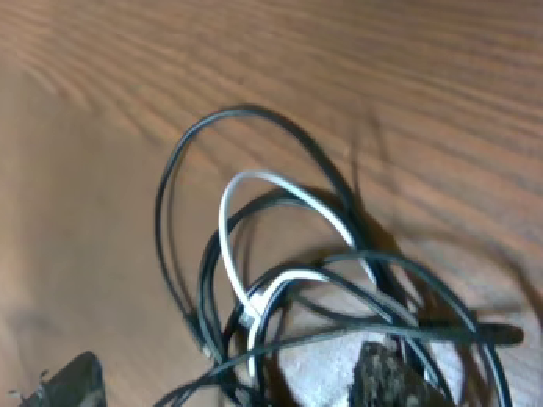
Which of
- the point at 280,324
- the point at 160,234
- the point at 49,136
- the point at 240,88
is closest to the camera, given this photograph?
the point at 280,324

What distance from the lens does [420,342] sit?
0.24 m

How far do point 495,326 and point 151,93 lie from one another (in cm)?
27.3

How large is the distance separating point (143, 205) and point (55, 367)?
0.17 meters

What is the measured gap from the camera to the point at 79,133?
42.5cm

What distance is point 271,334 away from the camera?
294 mm

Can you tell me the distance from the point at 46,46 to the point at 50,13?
3.3 centimetres

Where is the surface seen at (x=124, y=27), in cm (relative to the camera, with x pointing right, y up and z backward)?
(-11.9, 14.3, -40.2)

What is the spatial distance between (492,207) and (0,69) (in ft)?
1.67

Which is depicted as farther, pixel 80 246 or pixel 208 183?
pixel 80 246

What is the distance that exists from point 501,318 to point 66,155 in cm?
35.9

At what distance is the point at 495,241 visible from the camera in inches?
9.19

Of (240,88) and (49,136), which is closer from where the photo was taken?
(240,88)

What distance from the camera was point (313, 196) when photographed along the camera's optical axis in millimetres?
281

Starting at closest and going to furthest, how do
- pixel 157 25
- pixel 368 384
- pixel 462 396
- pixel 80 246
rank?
1. pixel 368 384
2. pixel 462 396
3. pixel 157 25
4. pixel 80 246

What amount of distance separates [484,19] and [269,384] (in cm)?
21.7

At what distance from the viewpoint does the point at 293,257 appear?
29.1 cm

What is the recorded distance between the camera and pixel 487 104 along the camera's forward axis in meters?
0.24

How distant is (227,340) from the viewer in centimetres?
30.6

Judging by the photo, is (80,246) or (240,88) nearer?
(240,88)

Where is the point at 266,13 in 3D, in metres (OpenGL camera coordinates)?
(-0.004, 0.118, -0.320)

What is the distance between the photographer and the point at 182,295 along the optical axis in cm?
33.7

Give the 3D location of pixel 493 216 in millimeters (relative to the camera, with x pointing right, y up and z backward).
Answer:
(97, -6, -235)
